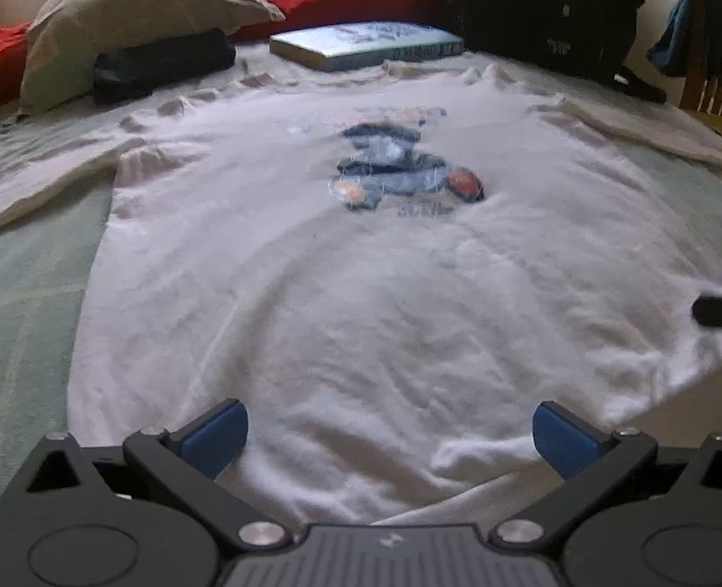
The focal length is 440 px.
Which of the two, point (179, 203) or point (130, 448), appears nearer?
point (130, 448)

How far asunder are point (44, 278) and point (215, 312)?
0.126 meters

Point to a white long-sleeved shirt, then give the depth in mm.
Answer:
(371, 280), 213 mm

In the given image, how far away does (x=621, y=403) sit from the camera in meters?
0.165

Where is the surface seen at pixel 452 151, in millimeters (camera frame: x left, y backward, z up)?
(-70, -324, 110)

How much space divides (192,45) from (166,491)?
64.7 cm

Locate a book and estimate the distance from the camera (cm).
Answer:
[366,43], 56.2 cm

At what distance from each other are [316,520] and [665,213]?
1.073 feet

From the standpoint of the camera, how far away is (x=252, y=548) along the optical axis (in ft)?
0.191

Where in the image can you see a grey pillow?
(129, 10)

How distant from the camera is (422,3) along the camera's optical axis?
75.5 centimetres

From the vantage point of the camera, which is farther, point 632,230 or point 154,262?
point 632,230

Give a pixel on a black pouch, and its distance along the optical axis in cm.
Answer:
[160, 63], 50.5 cm

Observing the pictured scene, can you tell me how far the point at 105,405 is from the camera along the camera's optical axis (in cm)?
15.2

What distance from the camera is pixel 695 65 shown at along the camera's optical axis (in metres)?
0.914

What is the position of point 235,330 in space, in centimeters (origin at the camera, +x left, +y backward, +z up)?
(5.4, -18.4, -1.6)

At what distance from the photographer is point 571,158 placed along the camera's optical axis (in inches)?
12.90

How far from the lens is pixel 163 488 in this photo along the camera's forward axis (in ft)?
0.239

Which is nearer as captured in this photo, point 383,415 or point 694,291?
point 383,415

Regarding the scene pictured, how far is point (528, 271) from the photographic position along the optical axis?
0.730 ft

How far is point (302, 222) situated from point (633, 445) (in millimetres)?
203
